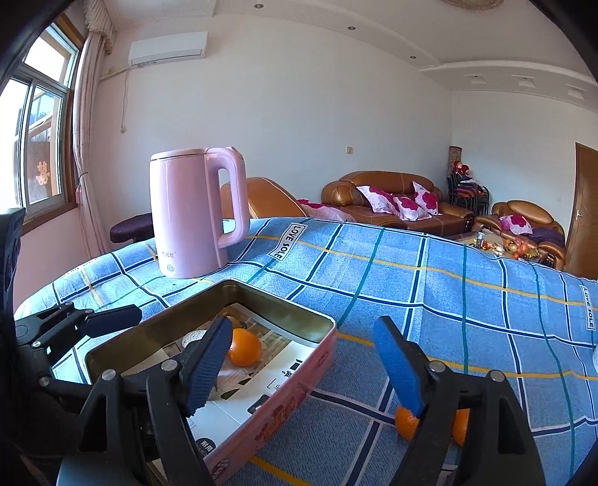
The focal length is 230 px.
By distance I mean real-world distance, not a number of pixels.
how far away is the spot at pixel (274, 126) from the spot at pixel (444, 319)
93.8in
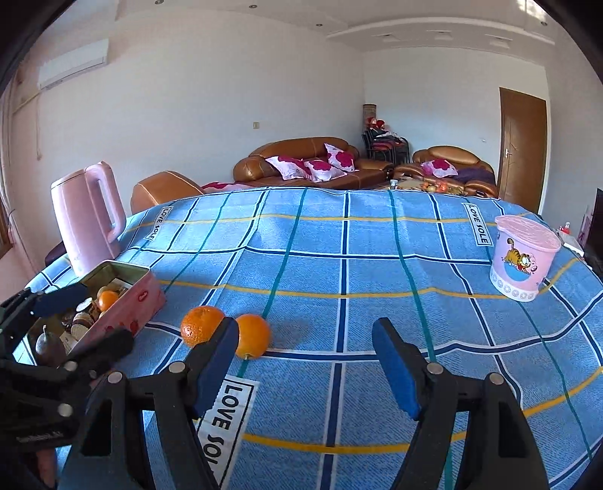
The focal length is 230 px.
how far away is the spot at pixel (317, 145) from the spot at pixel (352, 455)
126.9in
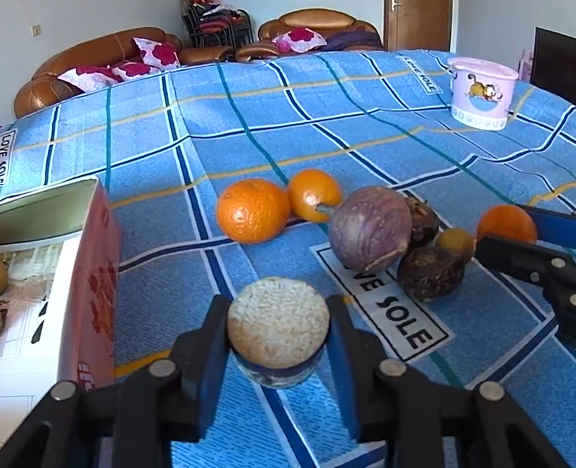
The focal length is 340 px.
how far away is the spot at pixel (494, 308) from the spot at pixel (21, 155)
19.0in
